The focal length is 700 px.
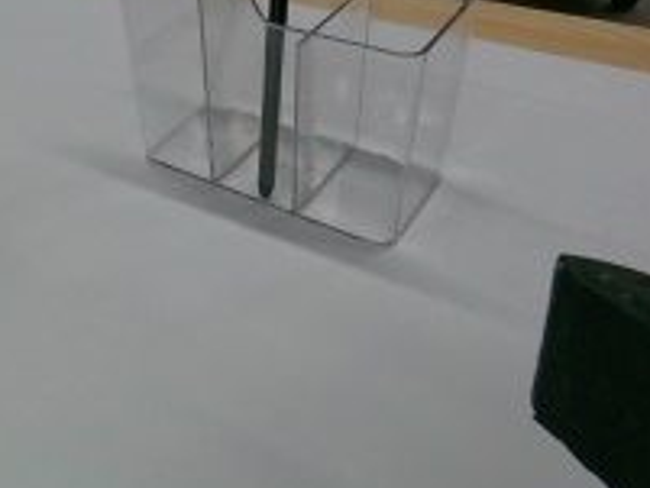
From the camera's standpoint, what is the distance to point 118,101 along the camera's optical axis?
365 millimetres

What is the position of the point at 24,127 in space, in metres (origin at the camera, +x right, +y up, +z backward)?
(-0.157, 0.061, -0.346)

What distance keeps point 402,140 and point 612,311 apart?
0.166 meters

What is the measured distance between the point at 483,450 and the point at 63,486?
0.426 feet

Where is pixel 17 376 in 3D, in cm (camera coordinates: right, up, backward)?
(-10.8, -4.7, -23.3)

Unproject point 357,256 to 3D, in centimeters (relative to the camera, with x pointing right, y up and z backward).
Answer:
(1.1, -0.5, -28.7)

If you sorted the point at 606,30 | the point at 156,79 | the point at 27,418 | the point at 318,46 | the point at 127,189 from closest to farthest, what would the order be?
the point at 27,418
the point at 318,46
the point at 156,79
the point at 127,189
the point at 606,30

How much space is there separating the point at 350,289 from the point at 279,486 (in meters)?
0.086

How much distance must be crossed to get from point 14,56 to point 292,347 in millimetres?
276

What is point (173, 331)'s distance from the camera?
0.830 ft

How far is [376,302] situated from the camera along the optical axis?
270 mm

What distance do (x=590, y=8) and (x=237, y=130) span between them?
1723mm

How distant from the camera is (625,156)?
0.345 m

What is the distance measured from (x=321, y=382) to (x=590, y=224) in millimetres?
137

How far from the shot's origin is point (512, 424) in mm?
236

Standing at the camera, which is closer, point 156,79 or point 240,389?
point 240,389

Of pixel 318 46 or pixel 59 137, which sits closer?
pixel 318 46

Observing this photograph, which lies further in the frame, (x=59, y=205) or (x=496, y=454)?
(x=59, y=205)

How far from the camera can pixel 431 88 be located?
25.1 cm

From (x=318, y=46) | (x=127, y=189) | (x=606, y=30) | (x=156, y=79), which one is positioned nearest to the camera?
(x=318, y=46)

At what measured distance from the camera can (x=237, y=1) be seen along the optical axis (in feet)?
0.808

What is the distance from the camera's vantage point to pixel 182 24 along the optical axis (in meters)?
0.265

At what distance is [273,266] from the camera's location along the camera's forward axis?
0.920 feet
